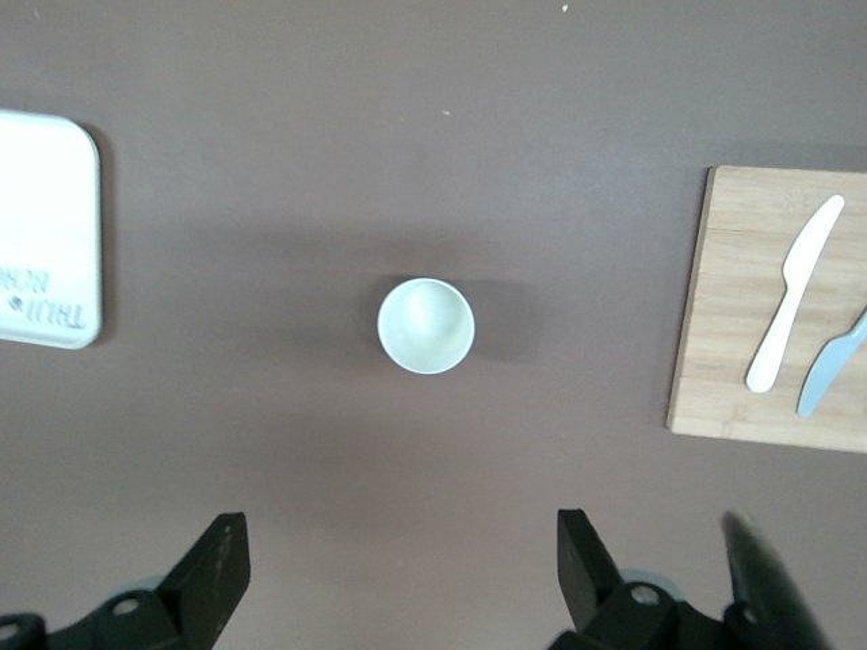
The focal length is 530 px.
claw tip to the cutting board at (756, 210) distance:
0.42 meters.
tool tip to the cup:
0.31 meters.
